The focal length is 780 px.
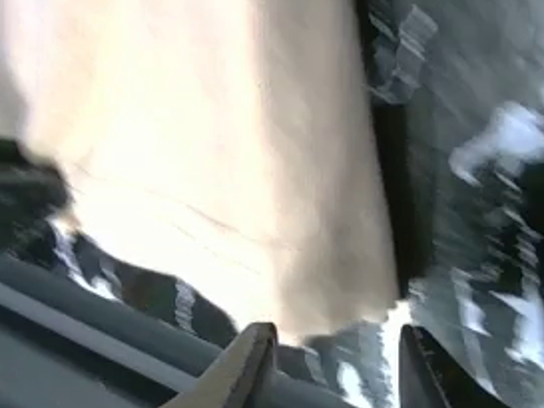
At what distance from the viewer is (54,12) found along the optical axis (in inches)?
7.42

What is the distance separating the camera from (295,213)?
0.15 metres

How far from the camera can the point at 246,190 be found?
15.7 centimetres

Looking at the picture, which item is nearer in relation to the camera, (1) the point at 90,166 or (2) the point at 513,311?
(2) the point at 513,311

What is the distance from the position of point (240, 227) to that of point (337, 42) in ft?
0.15

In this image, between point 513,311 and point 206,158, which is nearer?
point 513,311

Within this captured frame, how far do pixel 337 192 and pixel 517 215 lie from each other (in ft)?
0.11

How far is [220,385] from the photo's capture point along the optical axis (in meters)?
0.11

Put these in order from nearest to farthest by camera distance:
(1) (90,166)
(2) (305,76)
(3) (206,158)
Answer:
(2) (305,76) < (3) (206,158) < (1) (90,166)

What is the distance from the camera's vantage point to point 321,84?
0.14 m

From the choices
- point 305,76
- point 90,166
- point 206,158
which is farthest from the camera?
point 90,166

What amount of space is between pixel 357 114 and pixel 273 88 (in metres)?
0.02

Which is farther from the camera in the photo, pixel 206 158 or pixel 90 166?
pixel 90 166

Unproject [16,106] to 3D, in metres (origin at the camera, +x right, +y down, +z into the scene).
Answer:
(-0.072, -0.028, 0.231)

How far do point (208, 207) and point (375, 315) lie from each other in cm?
4.4

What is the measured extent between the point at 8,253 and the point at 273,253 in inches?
6.51

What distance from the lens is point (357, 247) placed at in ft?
0.50

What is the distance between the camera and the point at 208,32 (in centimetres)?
15.0

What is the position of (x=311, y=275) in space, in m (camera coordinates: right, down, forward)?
(0.008, 0.014, 0.152)

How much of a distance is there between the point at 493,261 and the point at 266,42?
0.188 ft

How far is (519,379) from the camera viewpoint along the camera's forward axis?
0.493 feet

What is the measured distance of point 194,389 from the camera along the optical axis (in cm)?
11.2

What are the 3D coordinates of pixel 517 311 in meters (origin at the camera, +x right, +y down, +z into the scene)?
(0.046, 0.020, 0.144)
